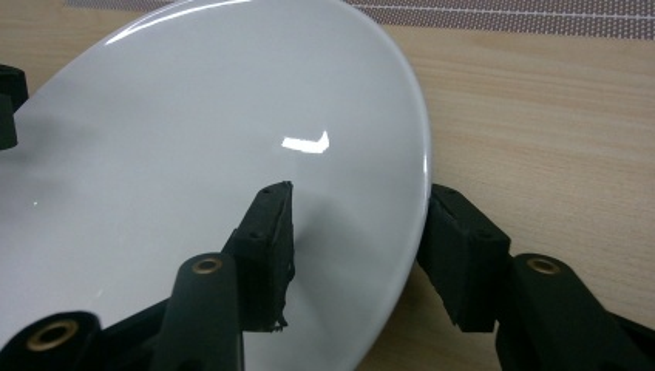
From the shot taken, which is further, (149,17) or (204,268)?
(149,17)

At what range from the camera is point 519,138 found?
0.431 feet

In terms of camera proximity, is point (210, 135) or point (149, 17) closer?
point (210, 135)

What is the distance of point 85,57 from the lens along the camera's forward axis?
0.181m

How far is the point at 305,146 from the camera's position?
132 mm

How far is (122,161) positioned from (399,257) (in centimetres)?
14.9

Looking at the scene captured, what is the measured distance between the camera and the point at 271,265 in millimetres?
69

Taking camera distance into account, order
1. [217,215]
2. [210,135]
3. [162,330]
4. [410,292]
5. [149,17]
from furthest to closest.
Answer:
[149,17] → [210,135] → [217,215] → [410,292] → [162,330]

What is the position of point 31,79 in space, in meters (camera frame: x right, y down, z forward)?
(-0.206, -0.074, 0.233)

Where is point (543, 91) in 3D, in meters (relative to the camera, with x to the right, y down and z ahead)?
(0.089, -0.038, 0.137)

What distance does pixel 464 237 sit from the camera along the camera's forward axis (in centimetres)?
7.0

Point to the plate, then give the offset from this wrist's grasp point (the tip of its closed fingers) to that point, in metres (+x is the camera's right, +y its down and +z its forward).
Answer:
(192, 116), offset (-0.077, -0.041, 0.057)

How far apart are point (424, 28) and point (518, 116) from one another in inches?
2.61

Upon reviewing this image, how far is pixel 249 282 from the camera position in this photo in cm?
7.0

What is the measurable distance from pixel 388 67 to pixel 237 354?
9.7cm

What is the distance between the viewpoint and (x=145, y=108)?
0.176 m

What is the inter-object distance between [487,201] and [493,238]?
0.202 ft

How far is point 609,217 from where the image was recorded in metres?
0.112
